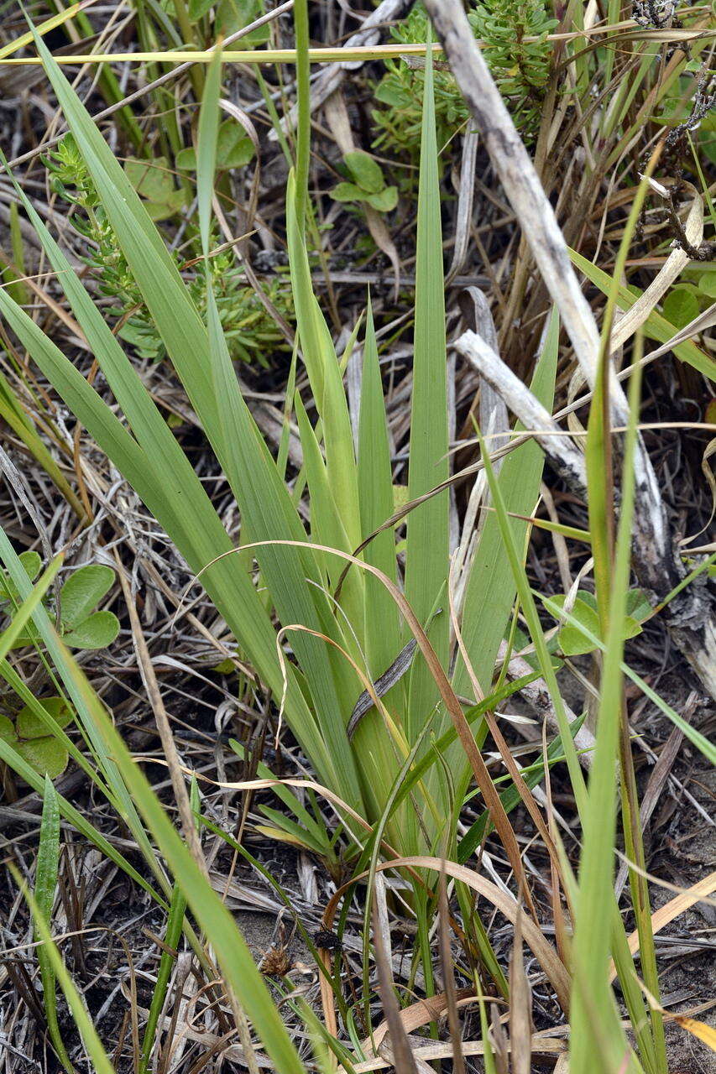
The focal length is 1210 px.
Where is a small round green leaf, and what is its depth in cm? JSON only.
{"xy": [84, 591], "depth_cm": 45.2}
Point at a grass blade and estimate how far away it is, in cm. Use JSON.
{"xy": [427, 421], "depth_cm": 37.9}
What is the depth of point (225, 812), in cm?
43.6
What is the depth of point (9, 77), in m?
0.608
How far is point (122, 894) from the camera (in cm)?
42.7
